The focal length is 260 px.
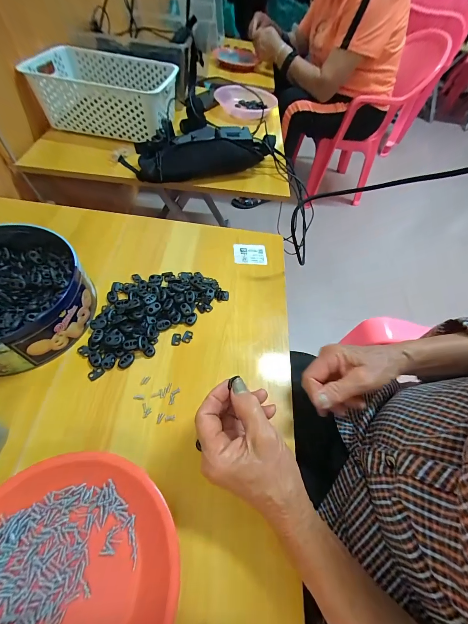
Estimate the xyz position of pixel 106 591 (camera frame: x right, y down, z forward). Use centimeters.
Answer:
(-11.1, 24.3, 22.5)

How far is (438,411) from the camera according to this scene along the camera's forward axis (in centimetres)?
27.3

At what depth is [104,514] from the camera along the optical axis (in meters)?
0.252

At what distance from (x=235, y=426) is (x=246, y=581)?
0.430 feet

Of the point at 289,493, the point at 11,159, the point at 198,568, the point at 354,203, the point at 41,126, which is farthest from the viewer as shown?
the point at 354,203

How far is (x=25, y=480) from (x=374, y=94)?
148.1 centimetres

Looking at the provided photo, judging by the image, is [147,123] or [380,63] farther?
[380,63]

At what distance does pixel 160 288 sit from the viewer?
0.399 meters

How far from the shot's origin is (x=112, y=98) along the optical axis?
56.4 centimetres

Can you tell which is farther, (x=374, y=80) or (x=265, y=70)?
(x=265, y=70)

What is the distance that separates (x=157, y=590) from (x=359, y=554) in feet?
0.681

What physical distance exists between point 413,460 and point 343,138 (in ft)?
4.325

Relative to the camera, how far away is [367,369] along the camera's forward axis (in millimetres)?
290

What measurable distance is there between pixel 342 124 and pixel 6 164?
118.7cm

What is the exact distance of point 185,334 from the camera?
0.371 metres

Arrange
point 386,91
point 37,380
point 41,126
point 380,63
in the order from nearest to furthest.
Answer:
point 37,380 → point 41,126 → point 380,63 → point 386,91

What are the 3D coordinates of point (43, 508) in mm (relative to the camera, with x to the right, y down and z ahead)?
(-183, 189, 248)

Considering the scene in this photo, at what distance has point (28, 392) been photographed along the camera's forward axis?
1.121 feet

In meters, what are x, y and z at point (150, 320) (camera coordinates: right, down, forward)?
(-0.117, 0.012, 0.364)

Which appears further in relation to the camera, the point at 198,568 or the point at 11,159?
the point at 11,159

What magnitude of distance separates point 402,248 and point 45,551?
1.532m

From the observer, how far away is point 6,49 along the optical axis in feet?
1.681

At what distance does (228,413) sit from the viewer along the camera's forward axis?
0.898 feet
